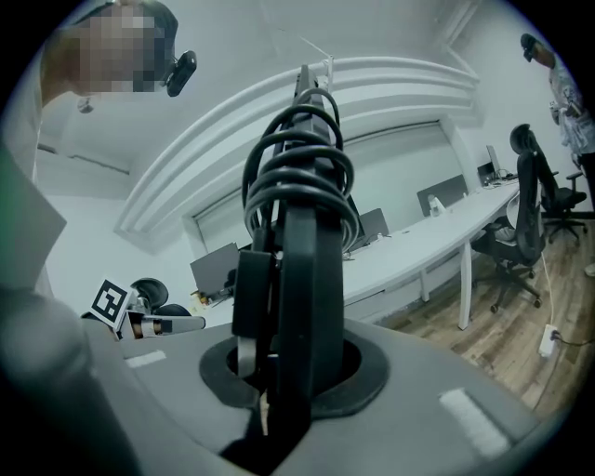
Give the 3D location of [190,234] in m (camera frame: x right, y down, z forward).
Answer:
(-1.241, -0.061, 1.387)

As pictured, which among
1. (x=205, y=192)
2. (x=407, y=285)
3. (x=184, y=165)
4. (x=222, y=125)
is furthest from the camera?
(x=205, y=192)

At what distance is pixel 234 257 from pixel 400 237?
1.318m

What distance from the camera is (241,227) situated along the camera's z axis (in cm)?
148.2

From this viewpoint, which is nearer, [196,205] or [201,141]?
[201,141]

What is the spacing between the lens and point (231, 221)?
1.489 m

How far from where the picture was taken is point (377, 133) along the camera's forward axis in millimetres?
1207

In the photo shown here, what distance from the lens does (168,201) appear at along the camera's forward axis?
48.34 inches

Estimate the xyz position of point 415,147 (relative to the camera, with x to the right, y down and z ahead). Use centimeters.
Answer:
(136.0, -107.8, 117.5)

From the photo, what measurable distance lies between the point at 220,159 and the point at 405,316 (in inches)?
89.88

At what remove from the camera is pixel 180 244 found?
135.6cm

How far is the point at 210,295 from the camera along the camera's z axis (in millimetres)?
1213

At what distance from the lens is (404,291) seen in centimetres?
114.1

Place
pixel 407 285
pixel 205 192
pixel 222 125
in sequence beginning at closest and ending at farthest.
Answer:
pixel 222 125 → pixel 407 285 → pixel 205 192

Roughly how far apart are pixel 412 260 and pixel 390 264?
0.105m

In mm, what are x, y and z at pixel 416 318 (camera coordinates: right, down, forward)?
(1063, 707, 948)

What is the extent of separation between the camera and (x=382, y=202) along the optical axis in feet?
4.230

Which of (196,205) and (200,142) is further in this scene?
(196,205)

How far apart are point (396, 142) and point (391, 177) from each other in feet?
1.481

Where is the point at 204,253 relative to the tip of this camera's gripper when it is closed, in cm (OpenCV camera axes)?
(-111.0, 10.7, 140.2)

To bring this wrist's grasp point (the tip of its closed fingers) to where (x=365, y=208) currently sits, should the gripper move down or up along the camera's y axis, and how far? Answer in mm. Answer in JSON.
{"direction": "up", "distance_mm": 369}

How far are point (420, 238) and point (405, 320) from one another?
82.4 centimetres

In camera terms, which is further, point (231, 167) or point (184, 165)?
point (231, 167)

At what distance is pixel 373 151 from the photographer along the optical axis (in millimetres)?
1257

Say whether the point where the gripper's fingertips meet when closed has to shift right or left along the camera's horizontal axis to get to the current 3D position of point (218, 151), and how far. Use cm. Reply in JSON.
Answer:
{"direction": "left", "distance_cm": 70.8}

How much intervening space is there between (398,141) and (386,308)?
1.808 m

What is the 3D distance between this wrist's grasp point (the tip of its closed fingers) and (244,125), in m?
1.321
